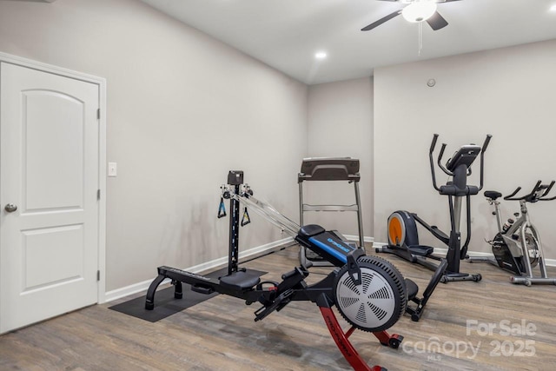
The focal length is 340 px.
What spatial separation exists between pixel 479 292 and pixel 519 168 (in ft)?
7.12

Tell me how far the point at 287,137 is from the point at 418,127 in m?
2.13

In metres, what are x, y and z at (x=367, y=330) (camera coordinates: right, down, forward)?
(0.52, 0.83, 1.95)

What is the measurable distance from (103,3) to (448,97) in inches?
181

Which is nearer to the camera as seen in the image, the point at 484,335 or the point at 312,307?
the point at 484,335

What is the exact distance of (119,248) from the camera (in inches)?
127

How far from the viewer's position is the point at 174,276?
9.62ft

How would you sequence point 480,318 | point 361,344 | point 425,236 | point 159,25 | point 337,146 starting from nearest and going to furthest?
point 361,344 → point 480,318 → point 159,25 → point 425,236 → point 337,146

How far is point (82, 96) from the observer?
2.90 meters

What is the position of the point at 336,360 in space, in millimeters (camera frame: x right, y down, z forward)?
(369, 1098, 2131)

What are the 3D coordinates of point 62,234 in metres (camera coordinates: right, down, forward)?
(-1.77, 0.40, 2.79)

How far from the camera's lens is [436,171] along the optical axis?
16.8 feet

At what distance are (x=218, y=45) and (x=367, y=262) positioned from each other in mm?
3571

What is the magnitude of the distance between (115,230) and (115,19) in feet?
6.49

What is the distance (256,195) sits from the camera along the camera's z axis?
517 centimetres

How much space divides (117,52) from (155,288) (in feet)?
7.24

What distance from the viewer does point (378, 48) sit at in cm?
465

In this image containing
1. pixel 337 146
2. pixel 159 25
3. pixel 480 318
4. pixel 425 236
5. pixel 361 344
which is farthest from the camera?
pixel 337 146

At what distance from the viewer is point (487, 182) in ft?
15.8

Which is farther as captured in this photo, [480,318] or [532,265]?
[532,265]

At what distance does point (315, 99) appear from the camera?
654cm

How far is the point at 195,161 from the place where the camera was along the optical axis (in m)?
4.08

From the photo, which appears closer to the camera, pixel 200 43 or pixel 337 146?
pixel 200 43
